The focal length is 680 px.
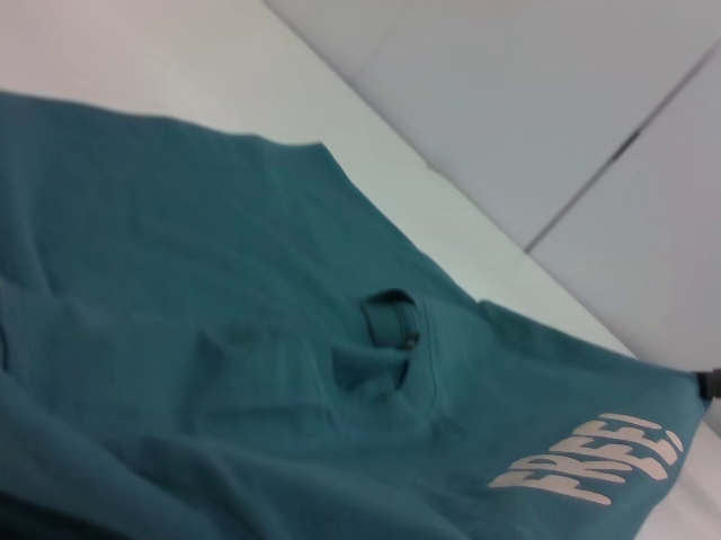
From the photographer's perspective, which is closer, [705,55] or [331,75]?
[705,55]

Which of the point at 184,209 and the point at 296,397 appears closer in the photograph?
the point at 296,397

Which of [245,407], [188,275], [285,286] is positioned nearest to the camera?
[245,407]

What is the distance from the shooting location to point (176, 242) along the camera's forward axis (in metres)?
0.415

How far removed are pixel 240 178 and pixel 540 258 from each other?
0.528 m

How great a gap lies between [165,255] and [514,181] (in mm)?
654

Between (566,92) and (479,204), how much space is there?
7.26 inches

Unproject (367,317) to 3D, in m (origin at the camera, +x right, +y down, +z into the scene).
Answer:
(0.010, 0.030, 0.482)

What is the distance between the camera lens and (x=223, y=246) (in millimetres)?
442

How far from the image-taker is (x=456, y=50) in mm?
989

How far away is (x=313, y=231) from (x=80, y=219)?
0.202m

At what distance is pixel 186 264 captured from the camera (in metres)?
0.402

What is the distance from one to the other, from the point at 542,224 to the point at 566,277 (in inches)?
3.07

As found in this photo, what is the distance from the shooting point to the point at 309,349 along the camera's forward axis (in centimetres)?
40.1

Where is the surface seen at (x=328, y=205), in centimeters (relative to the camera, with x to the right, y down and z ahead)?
(-2.2, -6.1, 59.8)

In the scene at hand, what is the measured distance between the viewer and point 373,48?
1063mm

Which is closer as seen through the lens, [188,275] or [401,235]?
[188,275]

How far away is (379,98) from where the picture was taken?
41.75 inches

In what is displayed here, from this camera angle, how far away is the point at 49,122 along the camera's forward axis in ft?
1.414

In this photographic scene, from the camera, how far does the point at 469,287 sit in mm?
689

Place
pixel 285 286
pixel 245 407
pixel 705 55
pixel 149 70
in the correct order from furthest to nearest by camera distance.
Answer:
pixel 705 55
pixel 149 70
pixel 285 286
pixel 245 407

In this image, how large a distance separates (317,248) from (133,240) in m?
0.163

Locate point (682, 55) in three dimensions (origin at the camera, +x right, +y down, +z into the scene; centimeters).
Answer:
(39.6, -26.5, 83.6)
